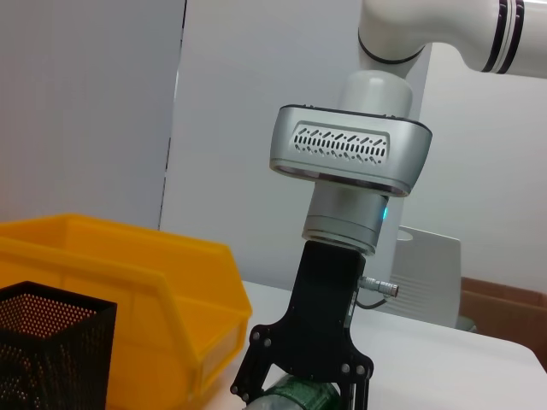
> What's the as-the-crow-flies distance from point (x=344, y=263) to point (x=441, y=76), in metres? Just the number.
2.25
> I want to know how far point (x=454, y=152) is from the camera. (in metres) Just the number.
2.43
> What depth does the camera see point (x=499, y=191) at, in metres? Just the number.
2.45
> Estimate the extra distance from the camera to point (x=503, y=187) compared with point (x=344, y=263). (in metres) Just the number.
2.06
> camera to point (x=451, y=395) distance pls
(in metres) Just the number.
0.54
